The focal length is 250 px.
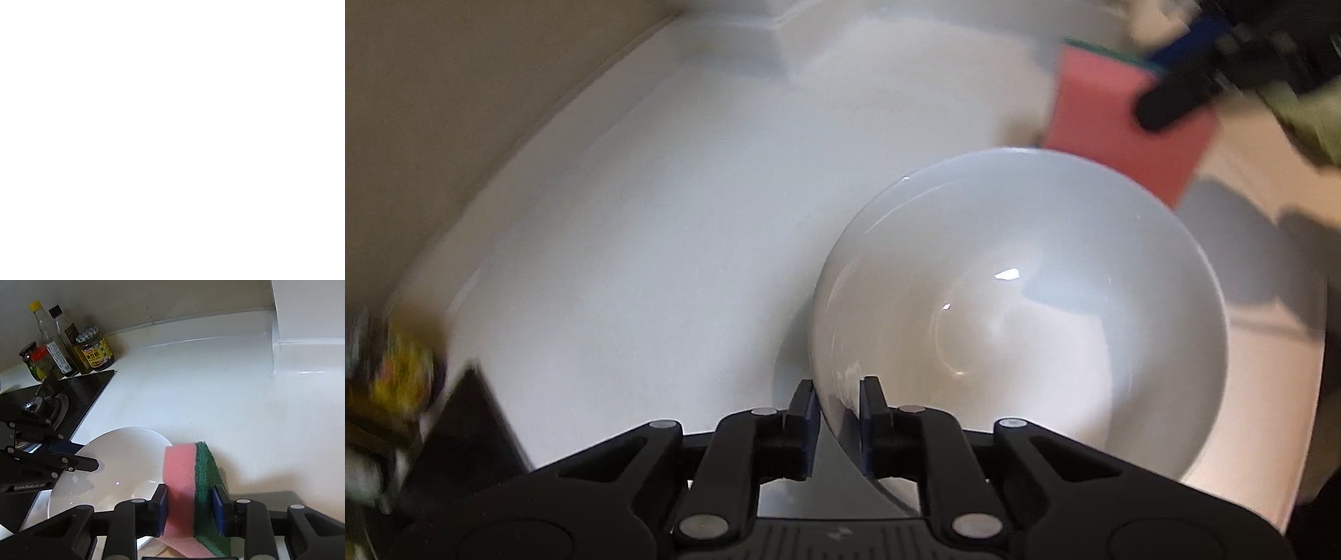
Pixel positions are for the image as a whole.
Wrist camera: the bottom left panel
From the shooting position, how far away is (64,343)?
572 mm

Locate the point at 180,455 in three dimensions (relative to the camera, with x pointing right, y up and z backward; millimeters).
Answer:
(5, -22, -151)

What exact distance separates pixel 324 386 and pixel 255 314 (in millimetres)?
220

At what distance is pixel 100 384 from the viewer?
53.4cm

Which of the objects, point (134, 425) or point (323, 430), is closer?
point (323, 430)

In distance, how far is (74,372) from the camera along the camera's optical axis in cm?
63.6

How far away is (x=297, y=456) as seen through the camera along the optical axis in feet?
0.853

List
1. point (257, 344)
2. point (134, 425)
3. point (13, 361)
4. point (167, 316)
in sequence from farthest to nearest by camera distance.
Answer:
point (13, 361)
point (167, 316)
point (257, 344)
point (134, 425)

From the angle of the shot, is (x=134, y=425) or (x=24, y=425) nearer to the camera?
(x=24, y=425)

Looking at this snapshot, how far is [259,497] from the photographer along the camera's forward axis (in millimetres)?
244

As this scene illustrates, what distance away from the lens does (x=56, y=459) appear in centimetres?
25.2

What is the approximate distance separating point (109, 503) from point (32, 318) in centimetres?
66.3

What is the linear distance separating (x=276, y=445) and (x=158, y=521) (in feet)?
0.748

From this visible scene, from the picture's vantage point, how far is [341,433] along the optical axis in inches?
10.00

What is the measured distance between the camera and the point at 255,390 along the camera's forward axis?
1.188 ft

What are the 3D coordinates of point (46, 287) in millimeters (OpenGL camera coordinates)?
(-355, 364, -552)

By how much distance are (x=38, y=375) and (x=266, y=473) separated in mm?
707
